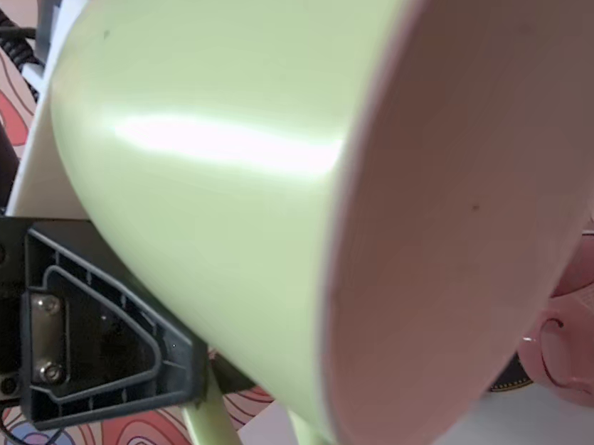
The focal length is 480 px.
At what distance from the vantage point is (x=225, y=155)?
63 mm

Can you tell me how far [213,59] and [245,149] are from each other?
1.5 centimetres

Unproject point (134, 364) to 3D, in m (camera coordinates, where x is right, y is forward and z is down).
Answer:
(-0.058, 0.159, 0.047)

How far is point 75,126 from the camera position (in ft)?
0.333

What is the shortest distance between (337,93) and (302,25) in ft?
0.035

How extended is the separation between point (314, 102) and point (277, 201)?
0.010m

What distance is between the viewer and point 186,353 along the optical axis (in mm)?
128

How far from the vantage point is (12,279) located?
0.498 feet

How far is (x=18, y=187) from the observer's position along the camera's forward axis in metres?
0.159

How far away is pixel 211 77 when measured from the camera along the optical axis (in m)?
0.067

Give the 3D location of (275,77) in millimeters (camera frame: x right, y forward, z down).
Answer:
(-3, 58, -15)

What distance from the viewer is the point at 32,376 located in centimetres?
15.3

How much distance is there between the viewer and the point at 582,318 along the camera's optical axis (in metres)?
0.415

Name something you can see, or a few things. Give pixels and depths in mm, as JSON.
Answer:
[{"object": "pink mug", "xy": [593, 333], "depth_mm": 418}]

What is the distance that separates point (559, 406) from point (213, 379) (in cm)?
45.2
